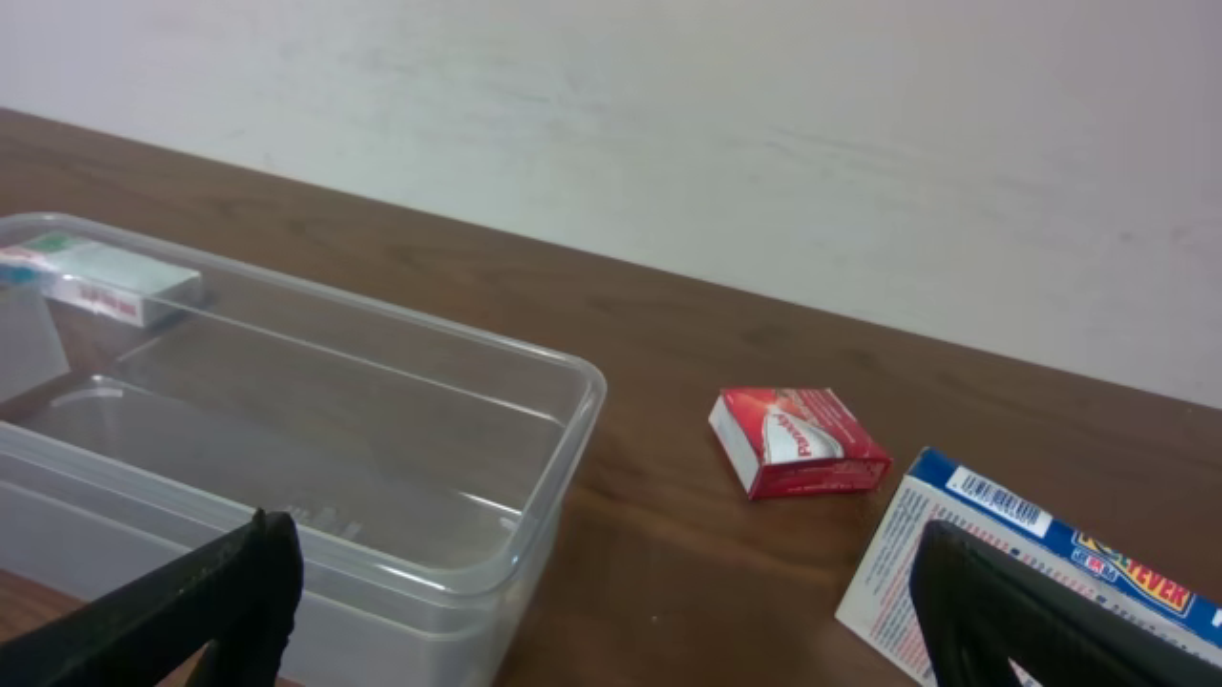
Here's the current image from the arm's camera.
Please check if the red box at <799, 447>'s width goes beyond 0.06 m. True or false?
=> true
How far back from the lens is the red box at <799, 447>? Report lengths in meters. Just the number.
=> 0.350
